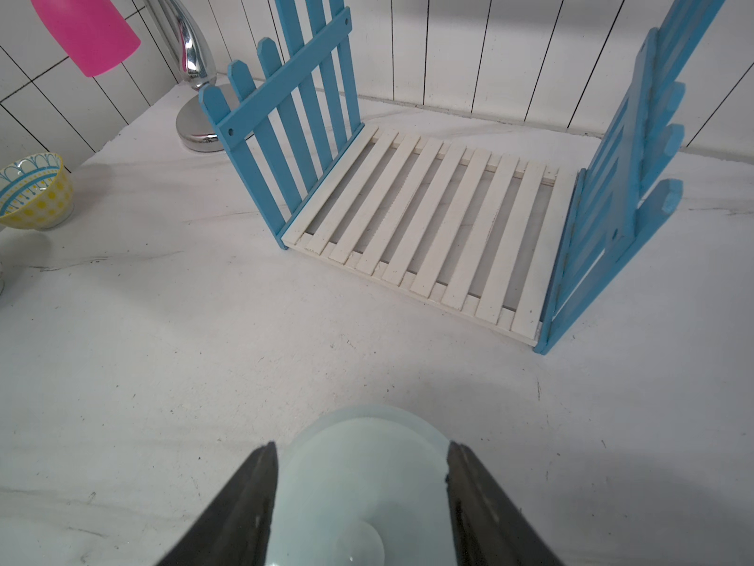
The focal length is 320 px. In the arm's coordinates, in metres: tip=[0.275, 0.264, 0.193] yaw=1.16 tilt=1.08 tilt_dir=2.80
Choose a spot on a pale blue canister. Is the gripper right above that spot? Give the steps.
Pale blue canister: at (363, 470)
Going straight down, the gripper lands at: (378, 483)
Error right in the image ~ -0.007 m
Error up in the image ~ 0.004 m
Image right, in the arm's axes = (cos(yaw), sin(yaw)) = (cos(1.16), sin(1.16)) = (0.399, 0.917)
Image up, in the arm's axes = (-sin(yaw), cos(yaw)) = (-0.917, 0.399)
Move = error right * image right + error up * image up = -0.007 * (0.399, 0.917) + 0.004 * (-0.917, 0.399) = (-0.006, -0.005) m
Target = tip + move = (0.275, 0.264) + (-0.006, -0.005) = (0.269, 0.259) m
Length of the move = sqrt((-0.006)**2 + (-0.005)**2) = 0.008 m
Lined up (within 0.02 m)? 0.008 < 0.02, so yes
